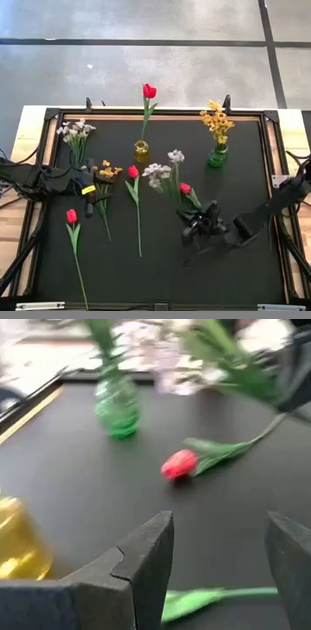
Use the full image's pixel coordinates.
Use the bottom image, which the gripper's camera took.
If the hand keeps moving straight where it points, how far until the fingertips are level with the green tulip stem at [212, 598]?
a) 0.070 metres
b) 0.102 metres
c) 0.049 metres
b
